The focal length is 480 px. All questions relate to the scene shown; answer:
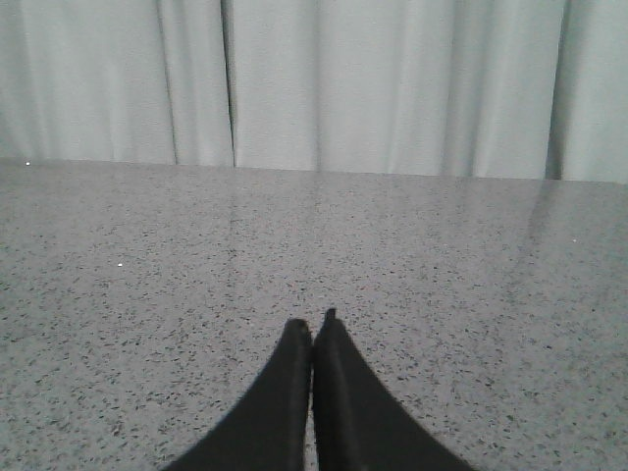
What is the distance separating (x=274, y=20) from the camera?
0.538m

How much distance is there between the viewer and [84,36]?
543mm

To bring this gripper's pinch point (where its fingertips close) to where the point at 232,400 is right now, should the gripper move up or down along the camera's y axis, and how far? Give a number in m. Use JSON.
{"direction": "down", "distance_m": 0.055}

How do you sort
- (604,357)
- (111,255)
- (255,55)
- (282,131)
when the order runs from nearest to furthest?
1. (604,357)
2. (111,255)
3. (255,55)
4. (282,131)

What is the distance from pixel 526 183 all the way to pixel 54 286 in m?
0.523

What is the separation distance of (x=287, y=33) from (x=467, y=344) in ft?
1.315

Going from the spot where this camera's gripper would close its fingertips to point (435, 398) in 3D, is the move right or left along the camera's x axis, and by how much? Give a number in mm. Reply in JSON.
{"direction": "right", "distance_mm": 60}

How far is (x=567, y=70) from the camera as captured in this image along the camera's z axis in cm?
59.5

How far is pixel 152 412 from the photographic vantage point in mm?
223

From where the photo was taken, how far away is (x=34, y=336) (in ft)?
0.896

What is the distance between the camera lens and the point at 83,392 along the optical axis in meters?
0.234

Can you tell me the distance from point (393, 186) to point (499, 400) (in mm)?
344

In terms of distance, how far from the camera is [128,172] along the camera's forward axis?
0.563m

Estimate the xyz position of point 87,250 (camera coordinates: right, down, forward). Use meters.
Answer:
(-0.174, 0.027, 0.375)

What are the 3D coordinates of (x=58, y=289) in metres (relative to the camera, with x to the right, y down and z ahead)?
(-0.168, 0.048, 0.320)

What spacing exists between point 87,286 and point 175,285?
5.6 cm

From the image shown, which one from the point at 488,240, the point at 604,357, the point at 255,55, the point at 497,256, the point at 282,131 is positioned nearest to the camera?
the point at 604,357

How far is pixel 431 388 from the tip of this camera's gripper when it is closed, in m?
0.155

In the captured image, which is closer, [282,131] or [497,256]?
[497,256]

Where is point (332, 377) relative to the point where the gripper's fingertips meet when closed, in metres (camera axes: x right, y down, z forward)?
(0.004, -0.004, -0.030)

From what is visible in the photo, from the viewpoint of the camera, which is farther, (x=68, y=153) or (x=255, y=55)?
(x=68, y=153)

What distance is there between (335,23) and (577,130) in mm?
326

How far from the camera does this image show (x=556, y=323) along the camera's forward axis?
1.022ft

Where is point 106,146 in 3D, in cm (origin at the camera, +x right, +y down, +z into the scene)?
(-25.2, -8.4, 59.0)

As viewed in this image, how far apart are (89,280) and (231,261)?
0.318ft

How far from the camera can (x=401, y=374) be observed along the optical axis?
0.257 meters

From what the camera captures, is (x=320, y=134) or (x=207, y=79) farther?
(x=320, y=134)
